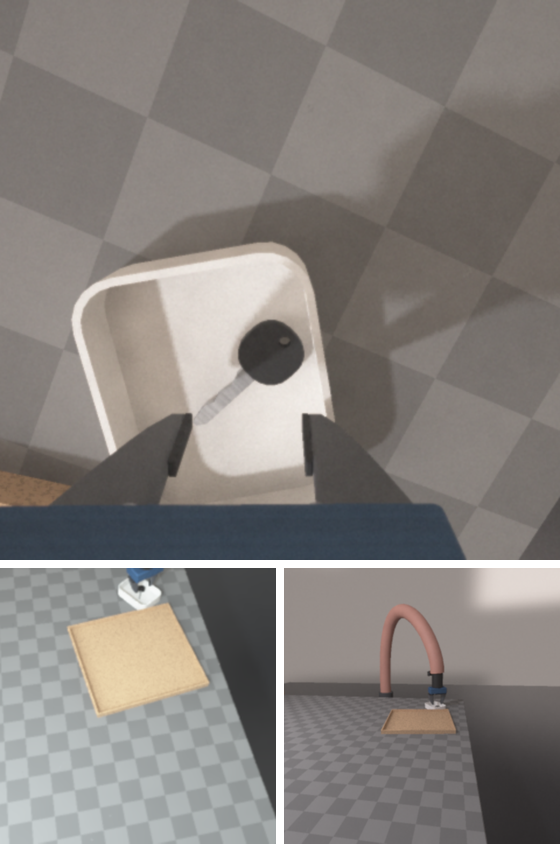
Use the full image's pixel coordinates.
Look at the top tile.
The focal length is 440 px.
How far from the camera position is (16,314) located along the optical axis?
0.154 metres

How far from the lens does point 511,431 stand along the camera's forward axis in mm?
166

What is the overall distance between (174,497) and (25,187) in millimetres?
122

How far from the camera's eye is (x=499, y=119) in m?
0.141

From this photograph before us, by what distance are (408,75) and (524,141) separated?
4.4cm

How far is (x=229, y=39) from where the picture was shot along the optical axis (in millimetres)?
135

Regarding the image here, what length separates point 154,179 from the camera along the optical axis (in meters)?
0.144

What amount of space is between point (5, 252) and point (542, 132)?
0.595 ft

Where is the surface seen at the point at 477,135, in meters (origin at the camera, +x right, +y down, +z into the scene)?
(0.065, -0.047, 0.142)

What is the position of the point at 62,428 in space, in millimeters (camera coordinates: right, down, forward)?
(-79, 54, 164)

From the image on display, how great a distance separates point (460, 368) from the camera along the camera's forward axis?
16.0cm

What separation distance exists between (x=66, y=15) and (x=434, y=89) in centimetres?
11.4

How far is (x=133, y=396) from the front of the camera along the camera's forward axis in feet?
0.519

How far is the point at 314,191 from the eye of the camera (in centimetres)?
14.6

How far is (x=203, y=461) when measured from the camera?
0.540 feet

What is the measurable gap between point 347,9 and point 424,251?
8.0 centimetres

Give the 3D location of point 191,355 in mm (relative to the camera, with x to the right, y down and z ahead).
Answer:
(-31, 26, 155)
